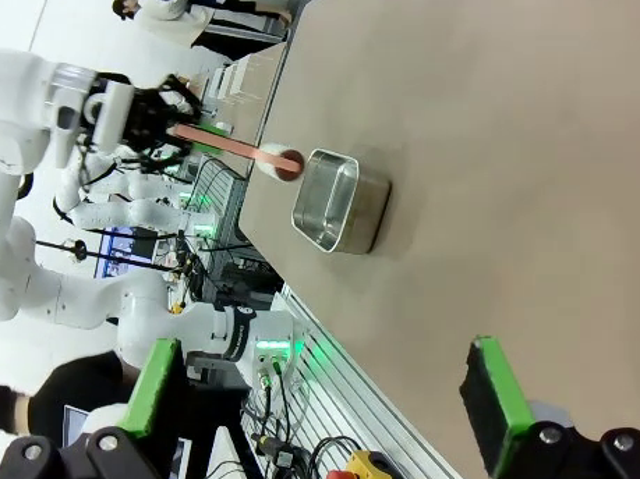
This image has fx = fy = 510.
### If I drew a straight line from pixel [152, 226] to the table @ [558, 124], how long would it be? Roughly is fine.
Around 197 cm.

### Which is further into the scene, pixel [530, 269] or pixel [152, 226]?
Pixel [152, 226].

### What's the distance to pixel [635, 442] from the camera position? Roughly is fine.
Around 9 cm.

### In this picture, how far from the camera is the table @ [558, 124]? Roughly is fine.
Around 41 cm.

### What is the distance between the camera and pixel [253, 230]? Roughly is fine.
Around 115 cm.

